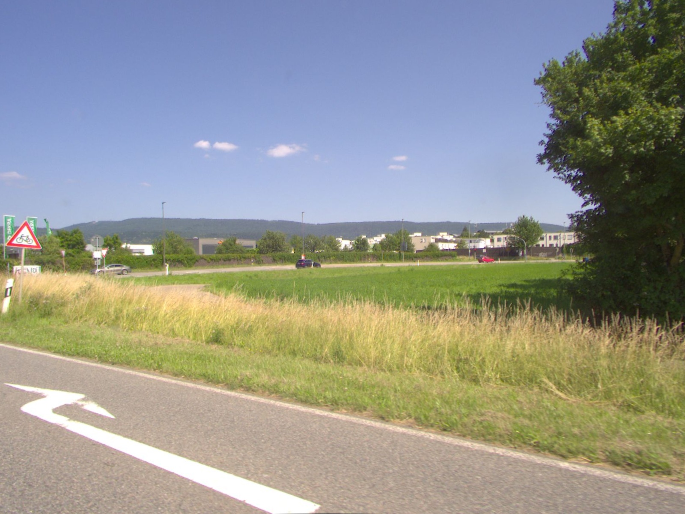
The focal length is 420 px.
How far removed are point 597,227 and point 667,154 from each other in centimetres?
253

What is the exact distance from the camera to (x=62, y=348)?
731 centimetres

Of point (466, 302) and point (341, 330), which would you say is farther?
point (466, 302)

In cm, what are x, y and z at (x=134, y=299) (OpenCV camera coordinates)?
(-640, 124, 1265)

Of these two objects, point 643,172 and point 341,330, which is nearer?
point 341,330

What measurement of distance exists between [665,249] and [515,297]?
13.4 m

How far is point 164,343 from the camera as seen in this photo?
26.0 feet

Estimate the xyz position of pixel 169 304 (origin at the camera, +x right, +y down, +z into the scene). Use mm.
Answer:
(-4852, 1268, 11522)

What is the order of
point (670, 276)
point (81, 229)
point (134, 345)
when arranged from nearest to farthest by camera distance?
1. point (134, 345)
2. point (670, 276)
3. point (81, 229)

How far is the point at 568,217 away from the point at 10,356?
12.6 meters

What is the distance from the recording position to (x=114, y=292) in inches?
440

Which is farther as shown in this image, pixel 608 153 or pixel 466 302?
pixel 466 302

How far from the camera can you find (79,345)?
296 inches

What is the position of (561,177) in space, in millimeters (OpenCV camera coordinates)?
(5939, -2083, 11713)

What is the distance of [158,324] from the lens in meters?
9.47

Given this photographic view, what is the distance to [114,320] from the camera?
34.0 ft

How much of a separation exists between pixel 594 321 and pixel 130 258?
6241 centimetres

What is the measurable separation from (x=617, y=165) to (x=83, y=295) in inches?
582

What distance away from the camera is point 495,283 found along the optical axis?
35.8 m

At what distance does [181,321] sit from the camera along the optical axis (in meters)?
9.42

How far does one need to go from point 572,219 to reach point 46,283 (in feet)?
55.7

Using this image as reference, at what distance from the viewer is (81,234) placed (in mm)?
77489

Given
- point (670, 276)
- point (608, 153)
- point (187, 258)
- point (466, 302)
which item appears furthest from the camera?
point (187, 258)
